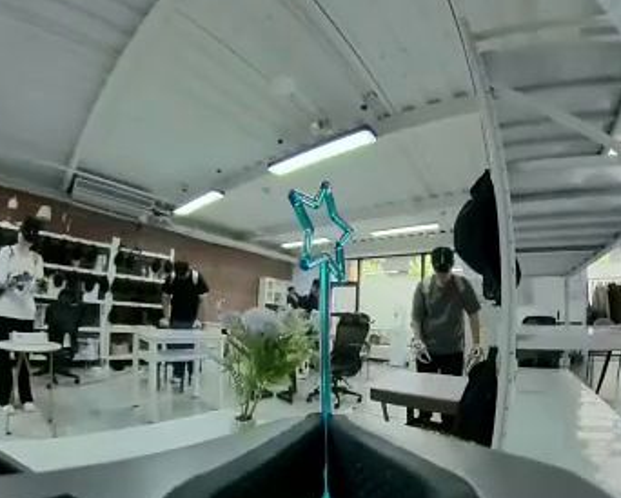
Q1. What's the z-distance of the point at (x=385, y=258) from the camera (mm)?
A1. 5499 millimetres

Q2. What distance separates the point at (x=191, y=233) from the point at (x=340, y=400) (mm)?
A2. 4249 millimetres

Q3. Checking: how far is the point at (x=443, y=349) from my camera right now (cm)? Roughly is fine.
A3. 202 centimetres

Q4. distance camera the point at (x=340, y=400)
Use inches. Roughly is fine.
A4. 124 inches

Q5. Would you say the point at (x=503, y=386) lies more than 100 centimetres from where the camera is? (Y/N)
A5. N

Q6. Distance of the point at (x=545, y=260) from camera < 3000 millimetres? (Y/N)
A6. Y

